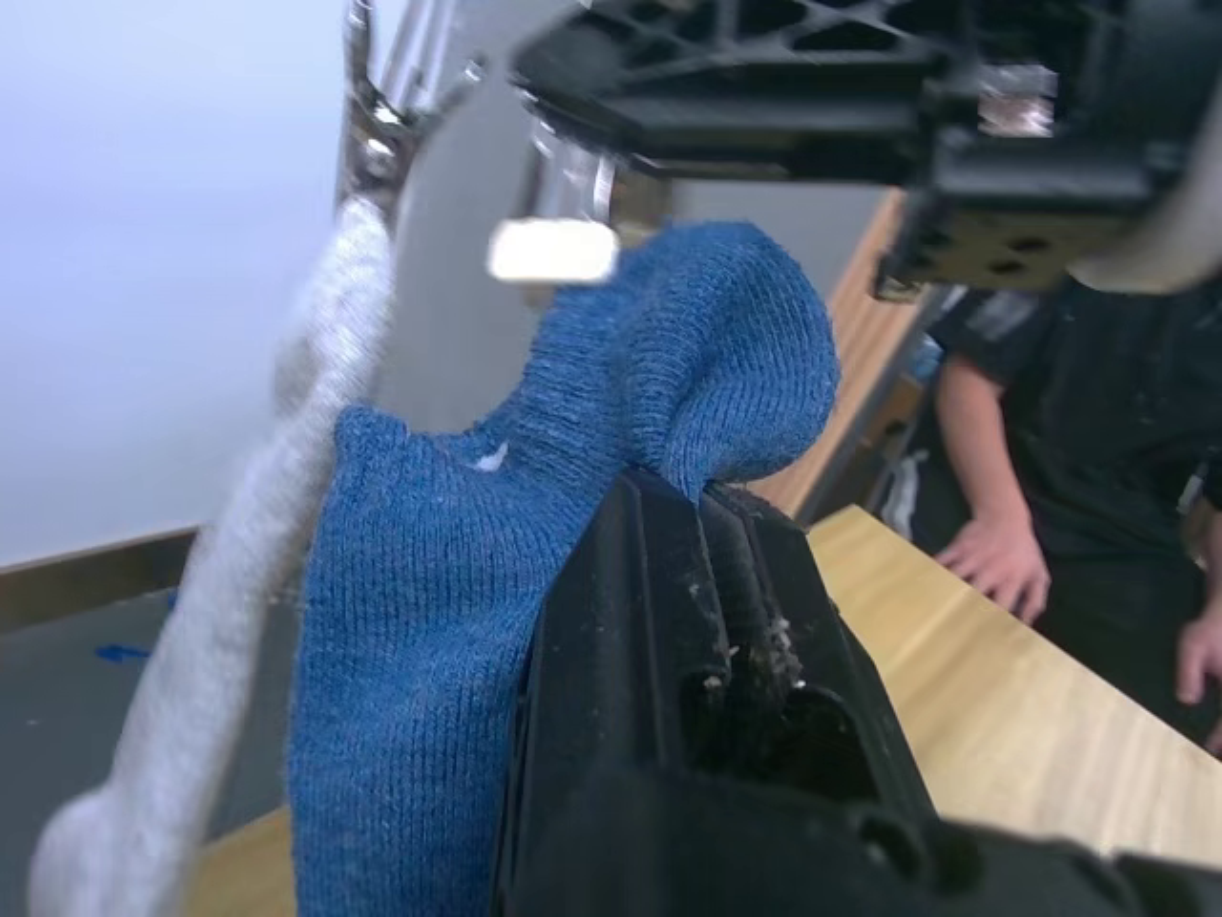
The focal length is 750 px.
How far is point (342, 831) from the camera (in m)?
0.075
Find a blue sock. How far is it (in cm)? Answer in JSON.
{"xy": [694, 371], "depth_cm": 10.0}
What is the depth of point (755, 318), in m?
0.102
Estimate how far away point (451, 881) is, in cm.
7.6
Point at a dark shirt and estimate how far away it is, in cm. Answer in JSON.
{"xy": [1110, 377], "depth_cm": 86.0}
